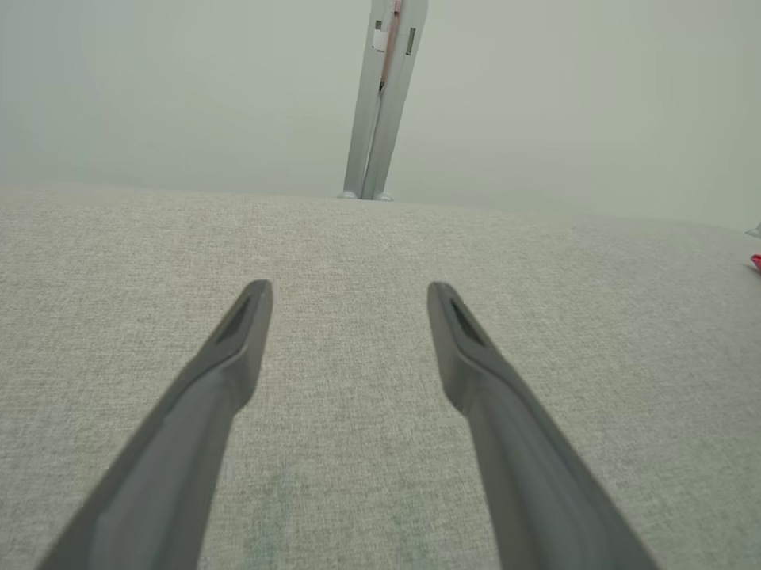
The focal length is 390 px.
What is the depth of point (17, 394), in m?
0.162
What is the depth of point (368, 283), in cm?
25.6
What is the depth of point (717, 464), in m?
0.182
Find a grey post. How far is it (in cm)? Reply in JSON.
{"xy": [384, 95], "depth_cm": 60.0}
